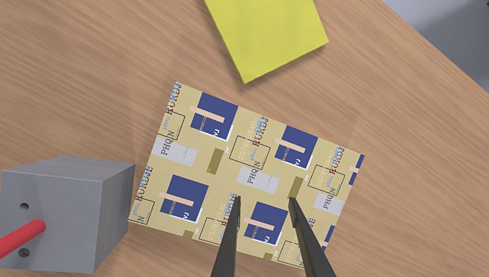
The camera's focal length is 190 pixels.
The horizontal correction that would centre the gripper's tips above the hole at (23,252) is 19 cm.
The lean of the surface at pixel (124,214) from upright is 0 degrees.
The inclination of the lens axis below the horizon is 81 degrees.
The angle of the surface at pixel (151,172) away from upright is 90 degrees.
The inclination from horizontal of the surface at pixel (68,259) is 0 degrees.
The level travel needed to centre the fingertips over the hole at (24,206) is 18 cm.
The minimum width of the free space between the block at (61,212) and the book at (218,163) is 1 cm.
